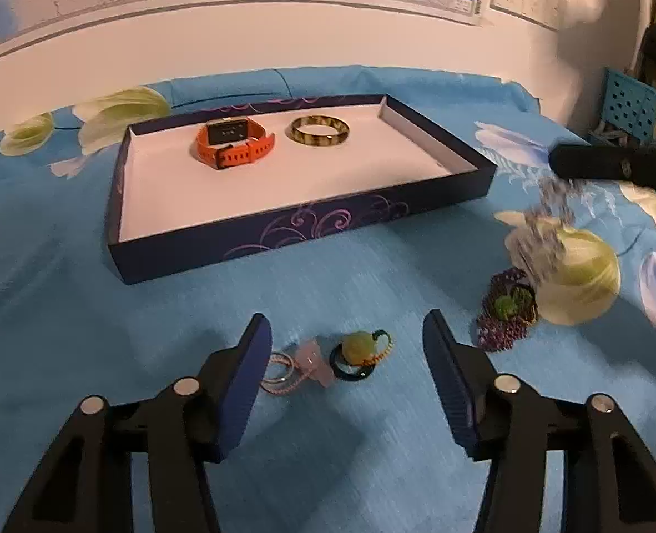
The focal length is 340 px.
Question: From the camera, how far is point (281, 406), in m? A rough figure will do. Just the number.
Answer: 0.14

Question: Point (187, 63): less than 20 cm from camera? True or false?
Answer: false

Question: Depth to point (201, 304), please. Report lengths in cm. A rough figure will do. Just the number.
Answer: 18

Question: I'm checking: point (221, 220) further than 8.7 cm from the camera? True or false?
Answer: true

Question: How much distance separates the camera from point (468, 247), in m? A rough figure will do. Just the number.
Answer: 0.23

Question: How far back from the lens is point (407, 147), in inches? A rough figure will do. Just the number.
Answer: 13

